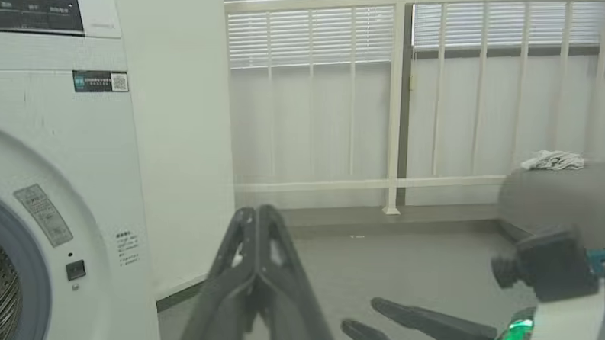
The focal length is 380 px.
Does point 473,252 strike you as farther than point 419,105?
No

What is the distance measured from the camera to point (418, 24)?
6.079ft

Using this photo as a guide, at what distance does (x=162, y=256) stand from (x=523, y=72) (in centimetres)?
182.7

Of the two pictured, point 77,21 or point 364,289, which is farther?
point 364,289

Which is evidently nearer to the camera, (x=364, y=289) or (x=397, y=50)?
(x=364, y=289)

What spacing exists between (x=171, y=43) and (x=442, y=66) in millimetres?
1318

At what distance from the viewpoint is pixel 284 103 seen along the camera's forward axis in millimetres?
1959

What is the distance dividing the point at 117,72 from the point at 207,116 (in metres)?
0.82

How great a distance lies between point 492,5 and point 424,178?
85.5cm

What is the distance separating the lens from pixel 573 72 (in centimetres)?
188.4

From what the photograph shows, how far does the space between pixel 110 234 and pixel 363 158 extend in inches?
65.75

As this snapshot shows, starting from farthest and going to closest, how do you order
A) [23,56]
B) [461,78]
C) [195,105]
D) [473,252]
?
[461,78] > [473,252] > [195,105] > [23,56]

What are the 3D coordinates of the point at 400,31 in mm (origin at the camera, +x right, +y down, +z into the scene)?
(447, -636, 1813)

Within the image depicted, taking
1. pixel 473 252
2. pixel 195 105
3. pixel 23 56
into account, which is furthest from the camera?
pixel 473 252

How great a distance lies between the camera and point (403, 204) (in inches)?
80.17

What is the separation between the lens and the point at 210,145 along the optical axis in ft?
4.22

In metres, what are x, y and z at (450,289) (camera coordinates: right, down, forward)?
(0.510, 0.416, 1.322)

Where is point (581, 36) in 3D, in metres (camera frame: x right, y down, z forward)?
(1.283, -0.613, 1.847)

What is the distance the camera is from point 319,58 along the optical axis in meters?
1.89

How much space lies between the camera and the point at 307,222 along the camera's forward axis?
2.00 metres

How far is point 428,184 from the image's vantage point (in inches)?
79.66

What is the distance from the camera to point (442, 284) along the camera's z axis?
1.35 m

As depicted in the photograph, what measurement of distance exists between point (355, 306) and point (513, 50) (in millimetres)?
1455
